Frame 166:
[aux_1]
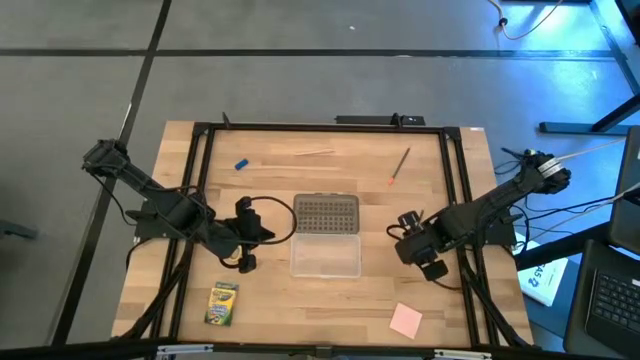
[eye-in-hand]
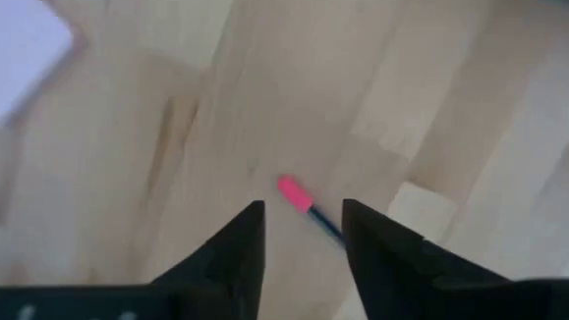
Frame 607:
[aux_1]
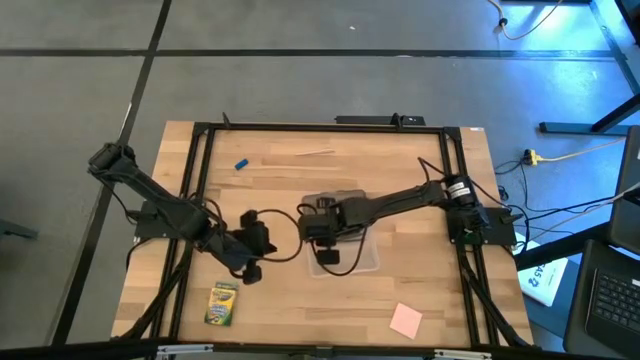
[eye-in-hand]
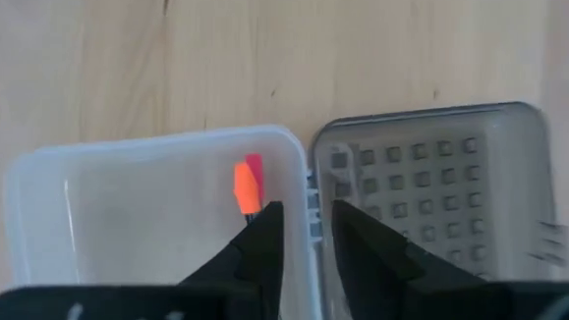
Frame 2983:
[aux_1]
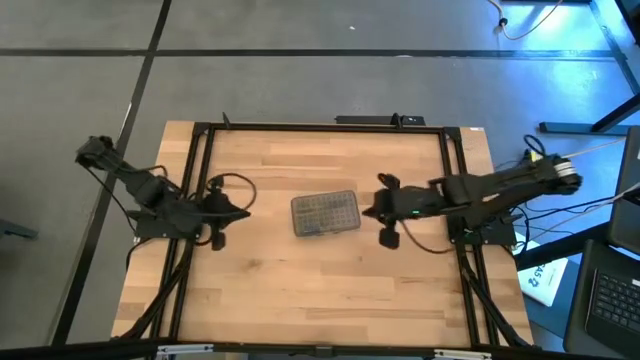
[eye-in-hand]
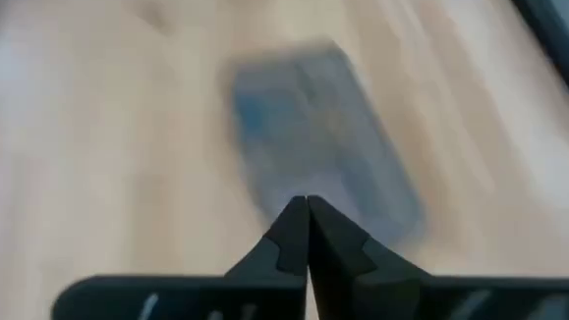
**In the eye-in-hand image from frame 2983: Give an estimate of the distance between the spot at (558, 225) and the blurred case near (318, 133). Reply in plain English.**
Straight line: 26.6 cm.

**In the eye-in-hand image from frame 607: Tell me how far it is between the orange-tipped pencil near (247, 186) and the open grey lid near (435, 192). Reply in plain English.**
Around 11.2 cm, point to point.

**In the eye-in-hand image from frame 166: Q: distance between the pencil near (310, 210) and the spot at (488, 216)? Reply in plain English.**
About 12.6 cm apart.

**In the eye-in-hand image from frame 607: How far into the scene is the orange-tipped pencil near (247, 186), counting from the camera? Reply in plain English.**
That's 16.6 cm.

